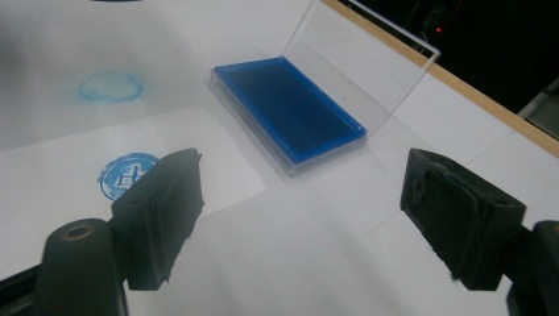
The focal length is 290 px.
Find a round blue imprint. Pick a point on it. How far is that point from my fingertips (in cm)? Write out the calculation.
Where the fingertips would meet: at (301, 174), depth ~ 11.2 cm
Round blue imprint: at (123, 171), depth ~ 19.3 cm
Ahead = object depth - fingertip depth = 19.3 - 11.2 = 8.1 cm
Right of the fingertips ~ -11.4 cm
Down from the fingertips ~ 0.3 cm
Total distance = sqrt(ahead**2 + right**2 + down**2) = sqrt(8.1**2 + (-11.4)**2 + 0.3**2) = 14.0 cm
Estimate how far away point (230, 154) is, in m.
0.22
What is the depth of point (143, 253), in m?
0.07
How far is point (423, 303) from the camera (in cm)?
17.4
